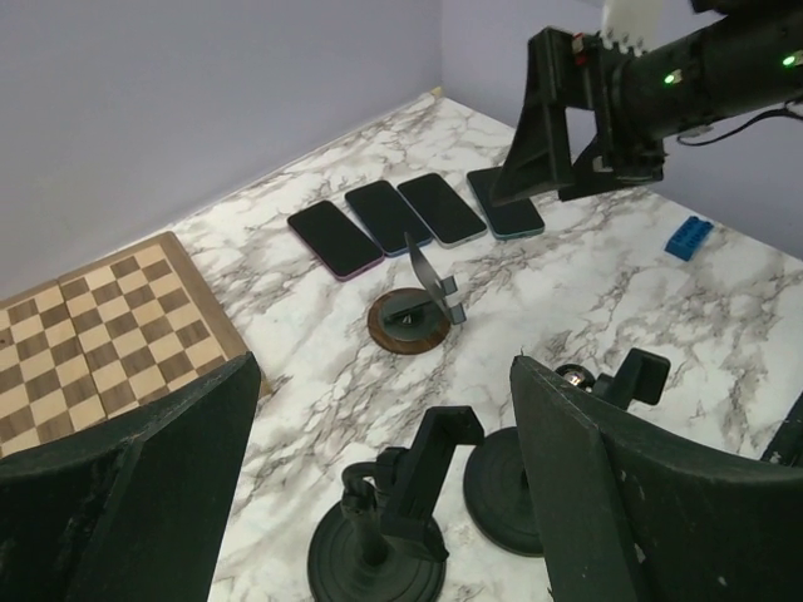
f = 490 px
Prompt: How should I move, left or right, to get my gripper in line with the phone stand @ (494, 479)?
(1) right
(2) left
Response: (1)

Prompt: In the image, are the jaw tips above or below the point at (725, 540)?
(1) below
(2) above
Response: (2)

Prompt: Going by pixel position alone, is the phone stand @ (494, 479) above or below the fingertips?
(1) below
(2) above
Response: (1)

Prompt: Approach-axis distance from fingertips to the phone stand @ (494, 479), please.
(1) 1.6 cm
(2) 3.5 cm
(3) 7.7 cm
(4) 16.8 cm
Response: (3)

